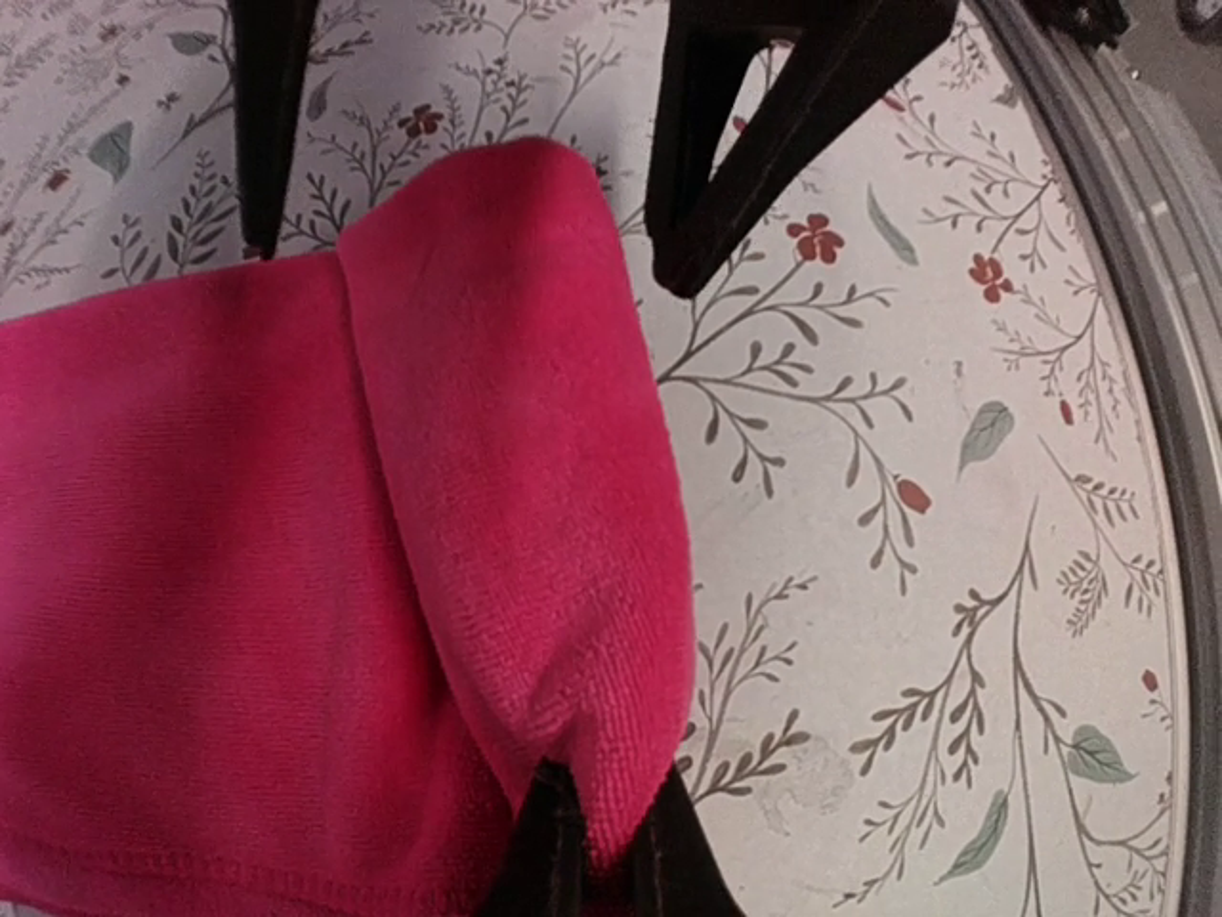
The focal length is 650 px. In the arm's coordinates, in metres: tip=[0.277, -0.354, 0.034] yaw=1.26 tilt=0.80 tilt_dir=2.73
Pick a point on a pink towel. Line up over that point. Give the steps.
Pink towel: at (346, 535)
Where the gripper would land: (607, 778)
Error right in the image ≈ -0.049 m
Error up in the image ≈ 0.040 m
Image right, in the arm's axes = (cos(yaw), sin(yaw)) = (cos(1.26), sin(1.26)) = (0.306, 0.952)
Image up, in the arm's axes = (-sin(yaw), cos(yaw)) = (-0.952, 0.306)
Move = error right × image right + error up × image up = -0.049 × (0.306, 0.952) + 0.040 × (-0.952, 0.306) = (-0.053, -0.034) m
Target = tip + move = (0.277, -0.354) + (-0.053, -0.034) = (0.224, -0.388) m
Length of the move = √((-0.053)² + (-0.034)²) = 0.063 m
Lined up before the move (within 0.02 m)? 0.063 ≥ 0.02, so no
